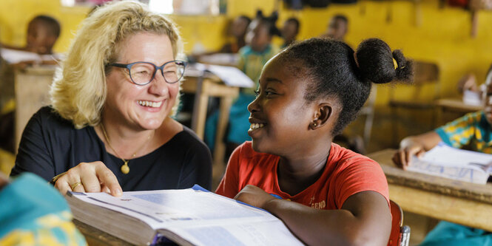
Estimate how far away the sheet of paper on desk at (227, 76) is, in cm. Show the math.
Opposite edges: (207, 65), (253, 87)
True span: about 40.6 cm
Span in the image = sqrt((253 - 207)^2 + (87 - 65)^2) = 51 px
Focal length: about 470 px
Depth = focal length * true span / span in the image = 470 * 40.6 / 51 = 374.2 cm
